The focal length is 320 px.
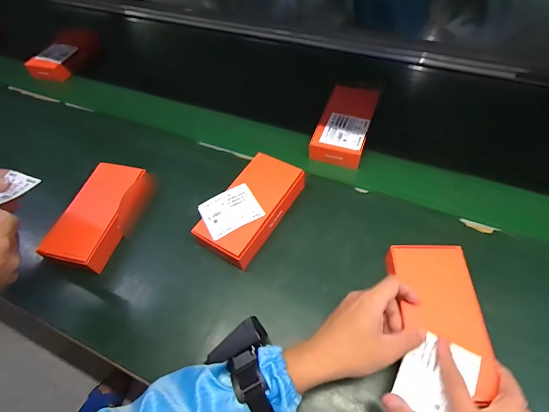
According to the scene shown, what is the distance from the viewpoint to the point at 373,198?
53.0cm

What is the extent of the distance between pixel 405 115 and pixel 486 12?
1683 millimetres

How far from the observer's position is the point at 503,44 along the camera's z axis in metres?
1.943

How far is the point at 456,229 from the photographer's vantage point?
505 mm

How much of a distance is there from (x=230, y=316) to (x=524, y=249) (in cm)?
44.7

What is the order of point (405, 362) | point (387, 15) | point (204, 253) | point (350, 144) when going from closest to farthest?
point (405, 362)
point (204, 253)
point (350, 144)
point (387, 15)

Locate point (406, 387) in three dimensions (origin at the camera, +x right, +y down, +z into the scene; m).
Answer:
(0.144, 0.198, 0.354)

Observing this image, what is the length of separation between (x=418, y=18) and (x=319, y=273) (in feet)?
6.656

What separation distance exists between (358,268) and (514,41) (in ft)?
7.269

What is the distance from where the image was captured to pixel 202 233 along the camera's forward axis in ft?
1.560

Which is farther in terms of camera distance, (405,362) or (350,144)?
(350,144)

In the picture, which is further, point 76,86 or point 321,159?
point 76,86

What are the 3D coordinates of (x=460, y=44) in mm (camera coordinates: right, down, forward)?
(1166, -1014, 2038)

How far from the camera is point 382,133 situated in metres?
0.822

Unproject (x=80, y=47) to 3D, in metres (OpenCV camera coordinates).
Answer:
(-0.672, -0.548, 1.124)

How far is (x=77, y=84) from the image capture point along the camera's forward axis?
120.3 cm

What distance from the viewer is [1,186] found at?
18.33 inches

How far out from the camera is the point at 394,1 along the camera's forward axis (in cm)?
167.5

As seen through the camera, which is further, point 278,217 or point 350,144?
point 350,144

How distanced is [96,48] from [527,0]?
2200 millimetres

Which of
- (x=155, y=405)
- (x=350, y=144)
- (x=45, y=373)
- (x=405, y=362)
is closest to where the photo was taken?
(x=155, y=405)

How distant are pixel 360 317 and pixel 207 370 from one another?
0.572ft

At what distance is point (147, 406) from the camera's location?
328 millimetres
